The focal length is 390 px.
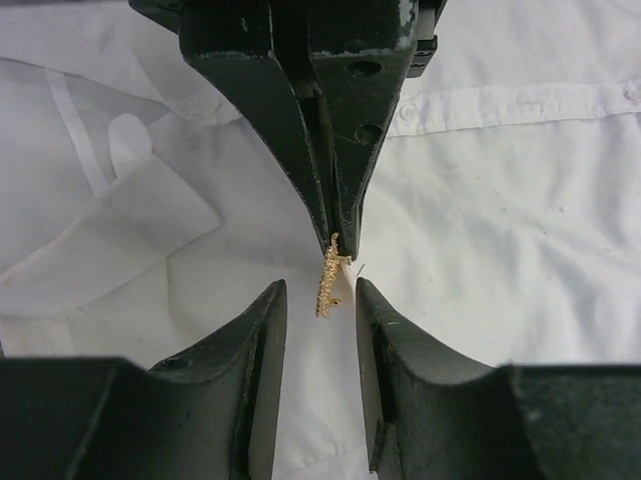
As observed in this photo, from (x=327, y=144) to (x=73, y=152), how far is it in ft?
0.54

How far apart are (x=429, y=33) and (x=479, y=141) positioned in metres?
0.16

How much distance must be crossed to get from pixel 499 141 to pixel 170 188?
0.694 feet

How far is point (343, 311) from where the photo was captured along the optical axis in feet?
0.74

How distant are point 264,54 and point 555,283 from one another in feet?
0.79

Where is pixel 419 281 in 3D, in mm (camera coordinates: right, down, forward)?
(56, 24, 235)

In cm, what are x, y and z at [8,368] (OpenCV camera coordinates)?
(-2.7, 1.1, 3.3)

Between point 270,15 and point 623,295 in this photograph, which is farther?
point 623,295

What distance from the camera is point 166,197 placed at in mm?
219

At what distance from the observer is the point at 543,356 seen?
0.24 meters

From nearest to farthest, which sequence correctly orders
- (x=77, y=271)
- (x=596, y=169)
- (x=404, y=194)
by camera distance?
(x=77, y=271), (x=404, y=194), (x=596, y=169)

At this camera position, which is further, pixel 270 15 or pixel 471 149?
pixel 471 149

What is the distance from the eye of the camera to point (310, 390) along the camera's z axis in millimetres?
214

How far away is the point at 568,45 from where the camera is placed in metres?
0.28

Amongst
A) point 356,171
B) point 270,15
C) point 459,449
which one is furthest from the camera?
point 356,171

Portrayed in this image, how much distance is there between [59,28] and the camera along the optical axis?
0.735 feet

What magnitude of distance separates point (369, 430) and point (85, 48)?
25.2 centimetres

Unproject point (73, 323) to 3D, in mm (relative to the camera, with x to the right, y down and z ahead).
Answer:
(-129, 42, 199)

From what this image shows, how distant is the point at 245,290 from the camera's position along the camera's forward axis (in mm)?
216

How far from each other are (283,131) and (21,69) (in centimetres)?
19.7

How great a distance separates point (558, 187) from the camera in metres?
0.26

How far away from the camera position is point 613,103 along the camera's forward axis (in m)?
0.28
